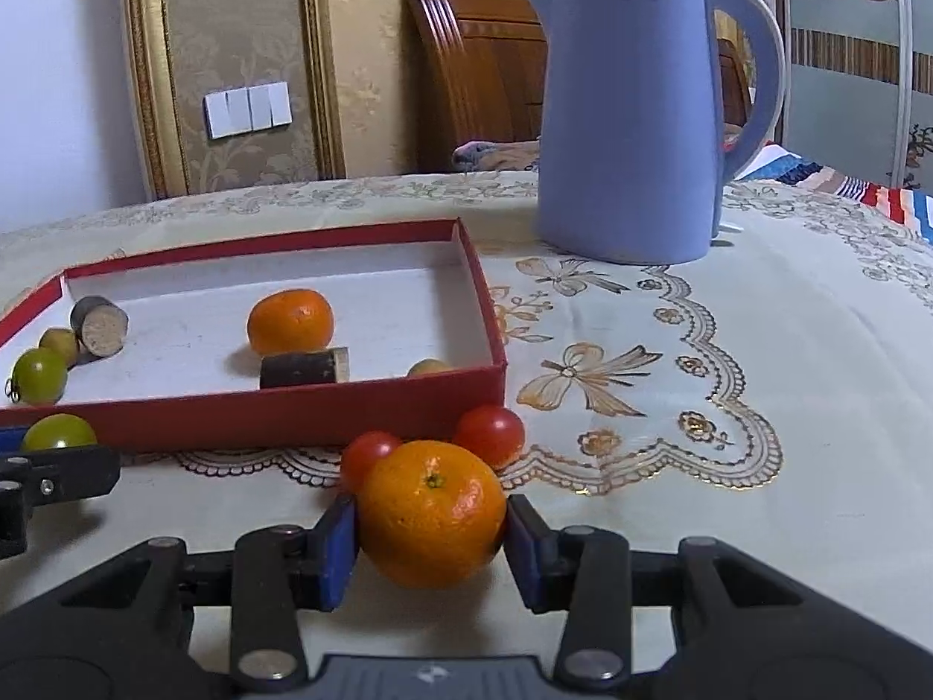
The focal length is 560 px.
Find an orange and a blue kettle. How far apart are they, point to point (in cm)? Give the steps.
Orange: at (431, 501), depth ~ 12.7 cm
Blue kettle: at (634, 164), depth ~ 36.1 cm
Gap across the image ~ 22.9 cm
Depth gap = 36.1 - 12.7 = 23.4 cm
Distance = sqrt(gap across the image**2 + depth gap**2) = sqrt(22.9**2 + 23.4**2) = 32.7 cm
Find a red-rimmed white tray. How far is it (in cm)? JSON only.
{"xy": [406, 289], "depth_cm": 35.6}
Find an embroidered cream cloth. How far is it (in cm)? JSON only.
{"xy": [820, 397], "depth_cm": 23.2}
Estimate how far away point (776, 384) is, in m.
0.245
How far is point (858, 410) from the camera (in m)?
0.219
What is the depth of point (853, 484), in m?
0.179
